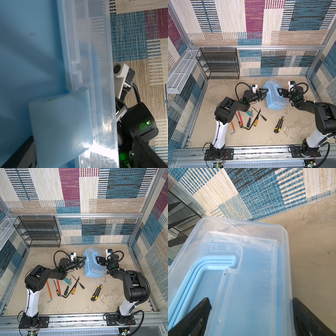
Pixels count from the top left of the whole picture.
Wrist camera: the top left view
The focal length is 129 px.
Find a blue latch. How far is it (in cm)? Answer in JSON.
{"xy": [59, 127], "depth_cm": 9.1}
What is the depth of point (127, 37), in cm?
62.1
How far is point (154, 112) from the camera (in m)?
0.623
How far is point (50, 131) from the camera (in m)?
0.089
